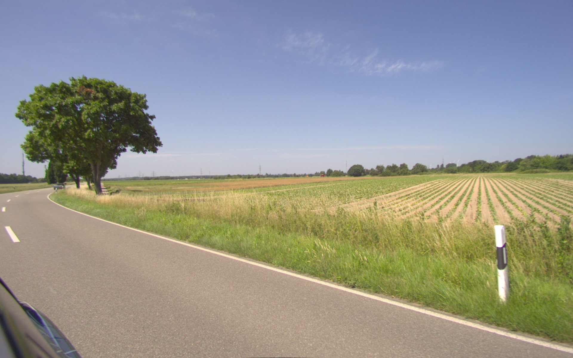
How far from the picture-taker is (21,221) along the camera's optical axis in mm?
11980

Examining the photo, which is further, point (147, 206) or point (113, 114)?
point (113, 114)

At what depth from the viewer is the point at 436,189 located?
144 ft

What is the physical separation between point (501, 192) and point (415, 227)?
39.5 metres

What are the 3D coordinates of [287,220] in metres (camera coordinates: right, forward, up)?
(0.16, 8.34, -1.14)

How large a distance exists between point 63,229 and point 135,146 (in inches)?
911

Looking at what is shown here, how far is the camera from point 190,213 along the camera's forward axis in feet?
36.5

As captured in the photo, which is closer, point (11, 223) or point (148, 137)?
point (11, 223)

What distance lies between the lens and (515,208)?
68.7ft

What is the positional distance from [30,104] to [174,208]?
1909cm

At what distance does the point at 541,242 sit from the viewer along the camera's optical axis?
5.19 metres

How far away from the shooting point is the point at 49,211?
17.2 m

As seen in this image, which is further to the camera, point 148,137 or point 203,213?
point 148,137

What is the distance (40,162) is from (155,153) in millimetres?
27410

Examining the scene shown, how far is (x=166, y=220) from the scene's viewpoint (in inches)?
393

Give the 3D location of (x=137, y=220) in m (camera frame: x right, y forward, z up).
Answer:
(-5.01, 10.29, -1.43)

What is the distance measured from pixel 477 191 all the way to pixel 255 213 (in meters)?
39.5

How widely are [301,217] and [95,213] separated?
11187 mm

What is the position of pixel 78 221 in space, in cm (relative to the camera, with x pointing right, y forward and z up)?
(-803, 1176, -168)

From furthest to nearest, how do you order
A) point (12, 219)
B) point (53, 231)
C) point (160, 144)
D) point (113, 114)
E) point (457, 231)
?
point (160, 144), point (113, 114), point (12, 219), point (53, 231), point (457, 231)

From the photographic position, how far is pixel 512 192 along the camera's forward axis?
116ft

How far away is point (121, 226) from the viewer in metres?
10.5

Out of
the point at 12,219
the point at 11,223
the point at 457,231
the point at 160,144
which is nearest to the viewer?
the point at 457,231
